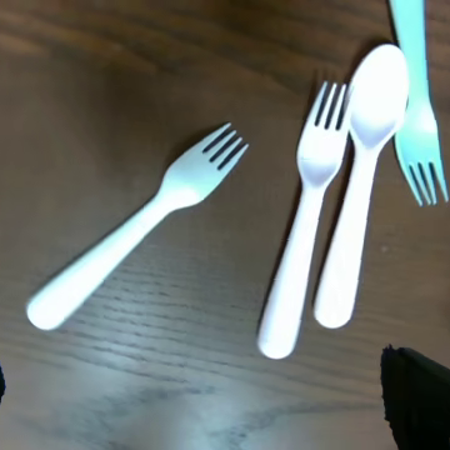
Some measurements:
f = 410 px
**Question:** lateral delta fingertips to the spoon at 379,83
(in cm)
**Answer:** Right 10.6 cm.

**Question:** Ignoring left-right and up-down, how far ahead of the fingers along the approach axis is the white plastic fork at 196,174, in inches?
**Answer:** About 5.6 in.

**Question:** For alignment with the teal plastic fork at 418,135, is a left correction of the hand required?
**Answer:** No.

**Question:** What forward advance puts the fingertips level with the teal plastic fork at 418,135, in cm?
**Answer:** About 15.8 cm.

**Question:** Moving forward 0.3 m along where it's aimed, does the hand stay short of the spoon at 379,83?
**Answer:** No.

